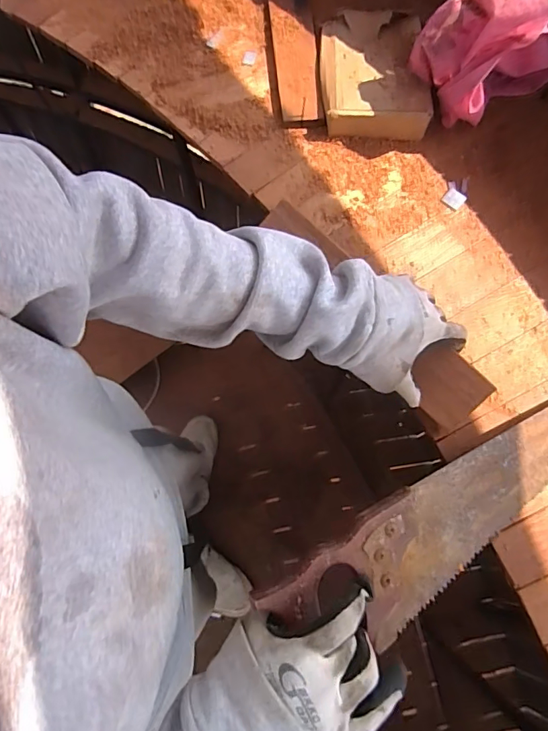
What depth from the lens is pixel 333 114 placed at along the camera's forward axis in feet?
1.755

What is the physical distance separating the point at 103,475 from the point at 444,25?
547 millimetres

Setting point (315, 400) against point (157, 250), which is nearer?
point (157, 250)

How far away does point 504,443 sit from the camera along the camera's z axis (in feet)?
1.437

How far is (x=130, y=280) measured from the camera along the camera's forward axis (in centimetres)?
32.6

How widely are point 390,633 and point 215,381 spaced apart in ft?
3.237

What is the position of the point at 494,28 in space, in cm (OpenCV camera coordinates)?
(22.6, -34.5, 43.6)

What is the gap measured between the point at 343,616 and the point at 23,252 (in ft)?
1.055

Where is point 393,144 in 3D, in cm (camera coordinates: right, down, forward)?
(15.4, -28.5, 56.4)

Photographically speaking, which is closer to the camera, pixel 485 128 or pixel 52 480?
pixel 52 480

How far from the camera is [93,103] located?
1.282 metres

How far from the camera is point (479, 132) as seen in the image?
0.573 meters

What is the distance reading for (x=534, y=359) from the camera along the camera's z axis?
49.1 cm

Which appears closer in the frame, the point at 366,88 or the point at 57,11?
the point at 366,88

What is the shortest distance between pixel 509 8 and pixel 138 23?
47.7cm

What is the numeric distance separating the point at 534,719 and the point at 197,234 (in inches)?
51.47

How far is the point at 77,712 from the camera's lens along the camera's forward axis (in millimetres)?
248

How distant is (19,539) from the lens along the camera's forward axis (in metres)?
0.218

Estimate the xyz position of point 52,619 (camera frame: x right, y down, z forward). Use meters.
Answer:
(-0.107, 0.123, 0.241)

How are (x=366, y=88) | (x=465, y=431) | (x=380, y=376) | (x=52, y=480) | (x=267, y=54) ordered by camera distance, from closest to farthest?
(x=52, y=480) < (x=380, y=376) < (x=465, y=431) < (x=366, y=88) < (x=267, y=54)

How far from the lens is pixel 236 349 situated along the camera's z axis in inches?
52.44

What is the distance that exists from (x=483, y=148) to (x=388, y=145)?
12.7cm

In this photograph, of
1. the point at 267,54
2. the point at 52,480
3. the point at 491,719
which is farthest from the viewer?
the point at 491,719
